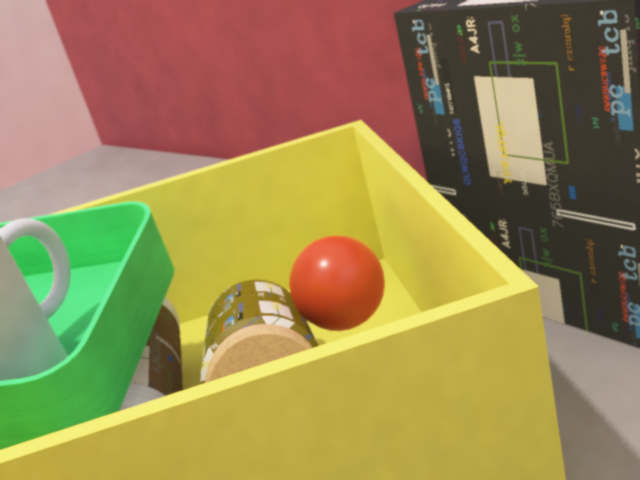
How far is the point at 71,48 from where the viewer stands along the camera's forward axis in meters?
1.17

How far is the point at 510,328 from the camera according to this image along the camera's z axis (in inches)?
12.13

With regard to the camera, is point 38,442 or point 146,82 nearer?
point 38,442

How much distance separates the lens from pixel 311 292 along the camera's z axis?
1.365 ft

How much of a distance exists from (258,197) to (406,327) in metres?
0.29

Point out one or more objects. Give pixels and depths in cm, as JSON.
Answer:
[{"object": "mug", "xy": [21, 309], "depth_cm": 38.2}]

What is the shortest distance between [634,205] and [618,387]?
103 mm

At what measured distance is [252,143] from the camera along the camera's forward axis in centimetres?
94.3

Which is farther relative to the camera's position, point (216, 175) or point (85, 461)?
point (216, 175)

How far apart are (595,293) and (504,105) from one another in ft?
0.41

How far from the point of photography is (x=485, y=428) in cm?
32.6

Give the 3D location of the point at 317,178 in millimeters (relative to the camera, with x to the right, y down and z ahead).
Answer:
(-2, -48, 577)

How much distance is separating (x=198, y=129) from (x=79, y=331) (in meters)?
0.61

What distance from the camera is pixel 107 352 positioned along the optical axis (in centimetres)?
38.3

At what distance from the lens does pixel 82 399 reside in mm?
364

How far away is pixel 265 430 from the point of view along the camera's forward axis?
0.30 m

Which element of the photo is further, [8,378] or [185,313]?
[185,313]

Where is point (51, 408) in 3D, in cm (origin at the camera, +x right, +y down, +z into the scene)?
(-13.0, 8.1, 35.8)
